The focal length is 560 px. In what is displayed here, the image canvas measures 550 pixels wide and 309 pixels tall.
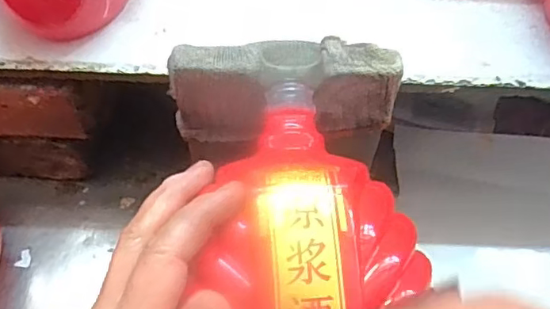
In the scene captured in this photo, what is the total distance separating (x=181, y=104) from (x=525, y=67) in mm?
193

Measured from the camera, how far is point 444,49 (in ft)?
1.052

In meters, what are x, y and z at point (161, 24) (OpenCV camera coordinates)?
(-0.068, -0.078, 0.332)

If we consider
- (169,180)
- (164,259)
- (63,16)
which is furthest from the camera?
(63,16)

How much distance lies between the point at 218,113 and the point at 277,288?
0.377 ft

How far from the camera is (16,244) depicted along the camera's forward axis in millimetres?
387

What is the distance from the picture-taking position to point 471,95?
44.4 centimetres

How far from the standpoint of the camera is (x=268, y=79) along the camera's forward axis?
285mm

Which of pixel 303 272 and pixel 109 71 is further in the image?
pixel 109 71

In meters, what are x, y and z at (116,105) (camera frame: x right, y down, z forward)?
(-0.123, -0.038, 0.432)

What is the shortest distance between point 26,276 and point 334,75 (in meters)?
0.253

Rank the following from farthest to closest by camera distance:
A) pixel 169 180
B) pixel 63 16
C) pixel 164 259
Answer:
1. pixel 63 16
2. pixel 169 180
3. pixel 164 259

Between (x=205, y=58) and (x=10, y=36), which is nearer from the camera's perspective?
(x=205, y=58)

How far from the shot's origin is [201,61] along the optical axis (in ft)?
0.913

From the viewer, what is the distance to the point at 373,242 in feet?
0.784

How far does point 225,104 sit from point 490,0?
179mm

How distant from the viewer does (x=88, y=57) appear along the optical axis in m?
0.320

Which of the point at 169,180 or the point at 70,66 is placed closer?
the point at 169,180

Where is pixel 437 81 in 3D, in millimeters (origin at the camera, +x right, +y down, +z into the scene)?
(90, -41, 311)

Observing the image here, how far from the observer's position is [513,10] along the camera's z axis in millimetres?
337

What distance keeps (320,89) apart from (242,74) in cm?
4.1

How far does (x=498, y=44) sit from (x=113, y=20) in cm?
22.7

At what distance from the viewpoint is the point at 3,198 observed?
1.364 feet
